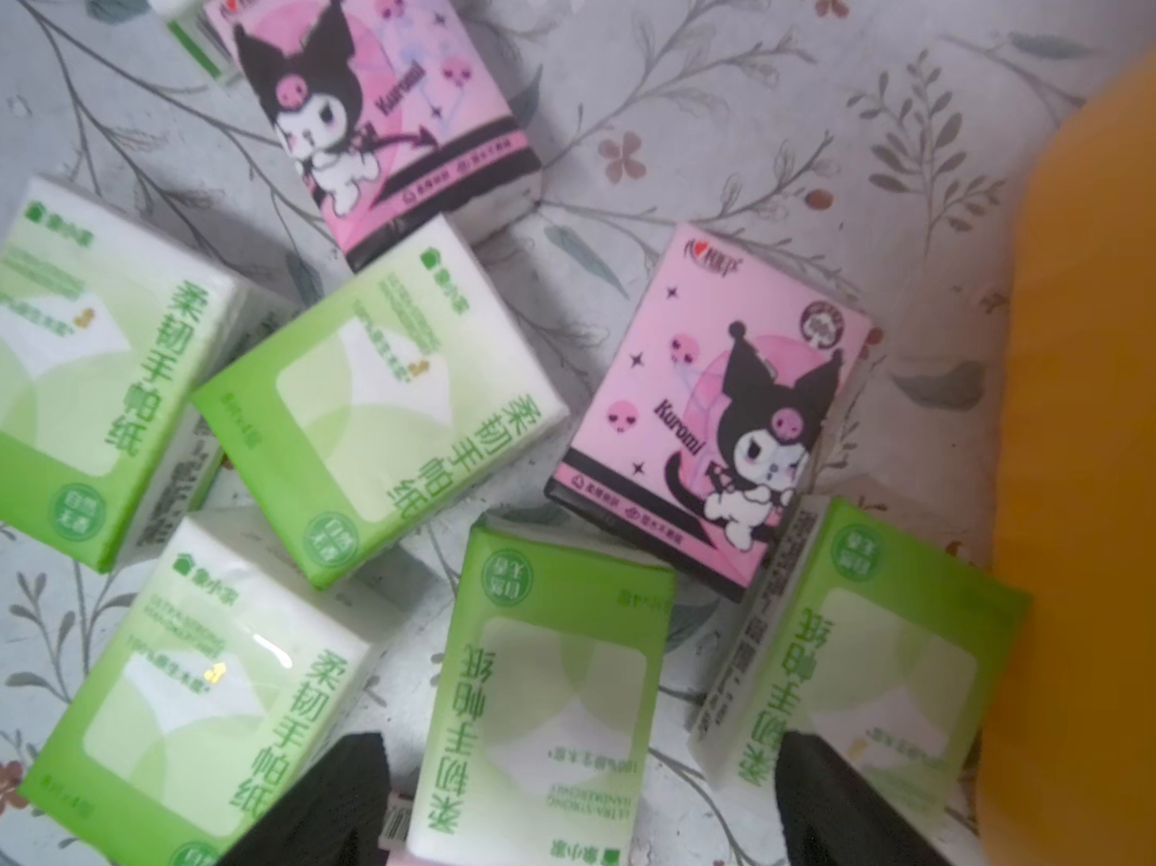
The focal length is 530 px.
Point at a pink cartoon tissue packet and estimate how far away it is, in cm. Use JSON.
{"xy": [689, 457], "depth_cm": 12.5}
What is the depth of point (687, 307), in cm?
12.7
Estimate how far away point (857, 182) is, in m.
0.15
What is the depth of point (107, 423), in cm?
12.3
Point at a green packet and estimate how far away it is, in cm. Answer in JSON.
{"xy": [525, 806], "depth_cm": 12.4}
